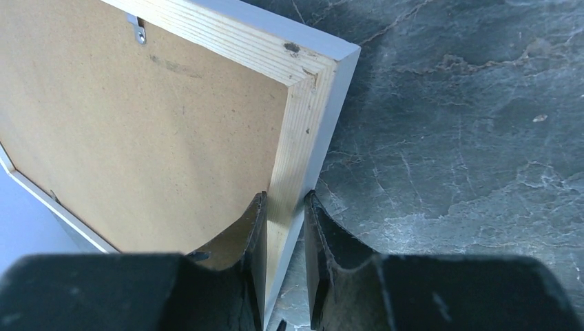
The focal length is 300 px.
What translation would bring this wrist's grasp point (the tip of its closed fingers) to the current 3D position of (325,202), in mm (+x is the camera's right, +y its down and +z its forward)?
(21, 3, 17)

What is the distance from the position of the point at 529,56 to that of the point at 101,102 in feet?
0.795

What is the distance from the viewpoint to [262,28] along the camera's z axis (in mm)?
109

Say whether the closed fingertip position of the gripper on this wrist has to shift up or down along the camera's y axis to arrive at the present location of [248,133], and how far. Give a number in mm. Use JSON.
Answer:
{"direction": "up", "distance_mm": 33}

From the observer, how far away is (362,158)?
0.460 feet

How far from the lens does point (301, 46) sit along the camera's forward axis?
101 millimetres

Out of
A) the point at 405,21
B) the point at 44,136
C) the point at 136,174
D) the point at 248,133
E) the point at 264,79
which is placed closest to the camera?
the point at 405,21

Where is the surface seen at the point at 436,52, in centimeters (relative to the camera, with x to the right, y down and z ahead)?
(5.1, -4.0, 10.3)

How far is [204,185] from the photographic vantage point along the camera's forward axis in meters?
0.198

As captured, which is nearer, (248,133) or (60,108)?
(248,133)

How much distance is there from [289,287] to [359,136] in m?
0.149

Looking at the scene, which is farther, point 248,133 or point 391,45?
point 248,133

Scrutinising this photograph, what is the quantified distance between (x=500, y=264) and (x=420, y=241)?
12.4cm

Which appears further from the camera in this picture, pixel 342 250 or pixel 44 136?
pixel 44 136

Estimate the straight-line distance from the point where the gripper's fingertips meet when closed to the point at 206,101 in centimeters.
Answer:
6.6

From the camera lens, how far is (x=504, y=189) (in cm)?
11.5

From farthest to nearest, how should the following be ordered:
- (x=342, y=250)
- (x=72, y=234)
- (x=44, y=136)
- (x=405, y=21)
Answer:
1. (x=72, y=234)
2. (x=44, y=136)
3. (x=405, y=21)
4. (x=342, y=250)

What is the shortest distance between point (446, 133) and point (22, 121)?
0.418m

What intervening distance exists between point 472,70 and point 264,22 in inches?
3.00

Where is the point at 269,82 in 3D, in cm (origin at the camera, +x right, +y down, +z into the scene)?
(-0.9, -3.6, 12.7)

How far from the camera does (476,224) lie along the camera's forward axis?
128 mm

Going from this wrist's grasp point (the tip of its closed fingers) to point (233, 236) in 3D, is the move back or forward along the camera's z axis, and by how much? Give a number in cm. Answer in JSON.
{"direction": "back", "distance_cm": 6.0}

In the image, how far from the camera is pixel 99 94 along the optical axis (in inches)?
8.17

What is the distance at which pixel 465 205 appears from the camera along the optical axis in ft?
0.415

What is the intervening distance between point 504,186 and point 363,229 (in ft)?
0.229

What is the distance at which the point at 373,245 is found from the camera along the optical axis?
165 mm

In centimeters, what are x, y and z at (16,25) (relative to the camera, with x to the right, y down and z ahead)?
(-20.3, -10.5, 22.0)
